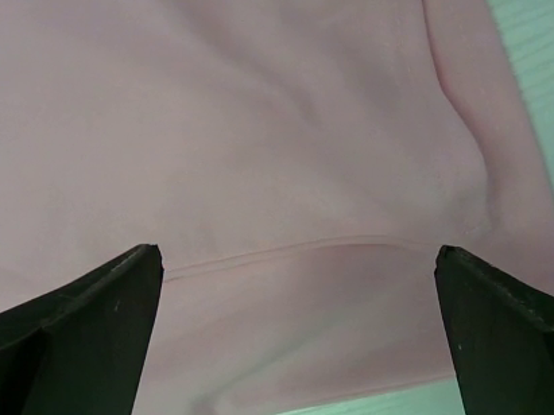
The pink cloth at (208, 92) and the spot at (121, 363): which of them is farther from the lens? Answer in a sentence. The pink cloth at (208, 92) is further.
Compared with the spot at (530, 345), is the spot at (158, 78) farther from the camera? Yes
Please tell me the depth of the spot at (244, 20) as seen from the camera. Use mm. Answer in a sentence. It's 209 millimeters away.
